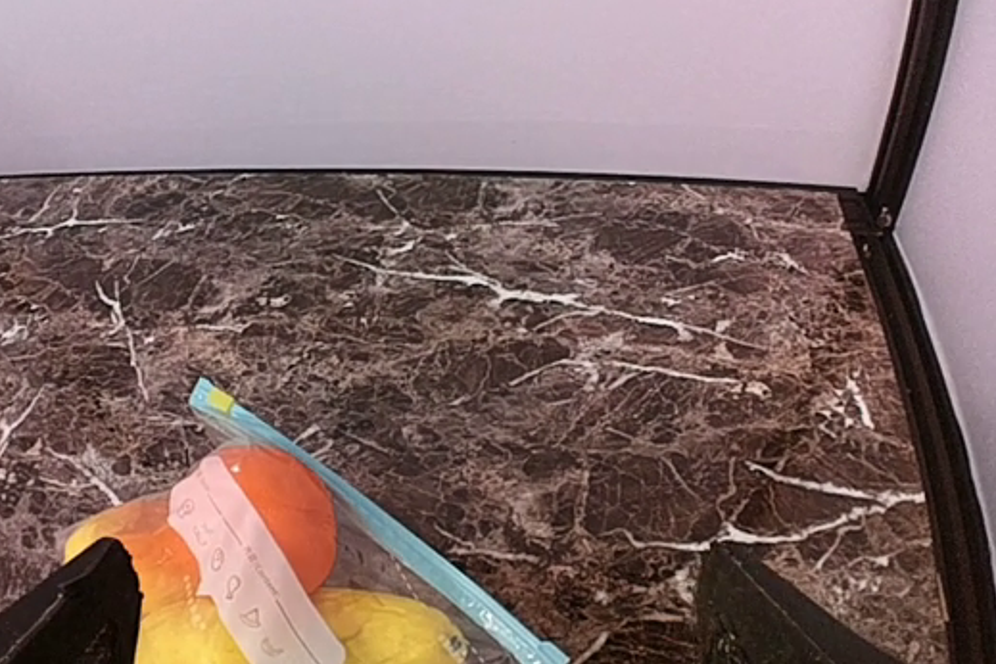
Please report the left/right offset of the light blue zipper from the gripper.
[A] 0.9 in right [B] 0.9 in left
A
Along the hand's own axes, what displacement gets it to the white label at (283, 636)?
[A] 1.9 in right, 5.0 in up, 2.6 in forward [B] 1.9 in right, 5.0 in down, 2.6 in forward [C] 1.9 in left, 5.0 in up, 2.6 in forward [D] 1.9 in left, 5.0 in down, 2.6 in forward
D
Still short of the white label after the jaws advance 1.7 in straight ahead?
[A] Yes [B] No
A
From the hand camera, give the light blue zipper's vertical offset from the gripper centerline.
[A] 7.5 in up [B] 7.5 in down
B
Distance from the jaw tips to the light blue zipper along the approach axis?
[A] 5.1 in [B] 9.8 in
A
